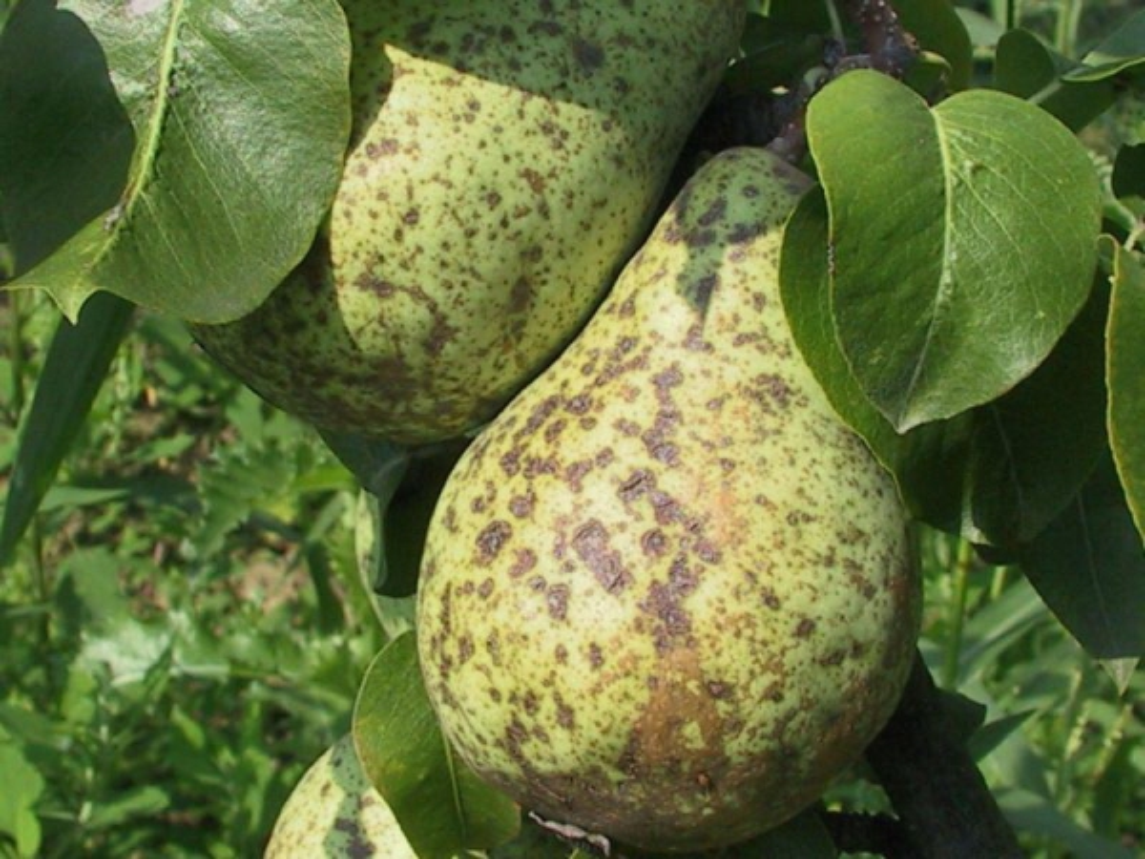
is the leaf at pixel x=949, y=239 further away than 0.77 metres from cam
No.
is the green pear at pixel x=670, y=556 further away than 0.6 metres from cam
No.
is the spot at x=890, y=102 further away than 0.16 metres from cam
Yes.
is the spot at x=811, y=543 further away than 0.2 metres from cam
Yes.
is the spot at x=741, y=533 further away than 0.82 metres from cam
No.
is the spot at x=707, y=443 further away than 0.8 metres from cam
No.
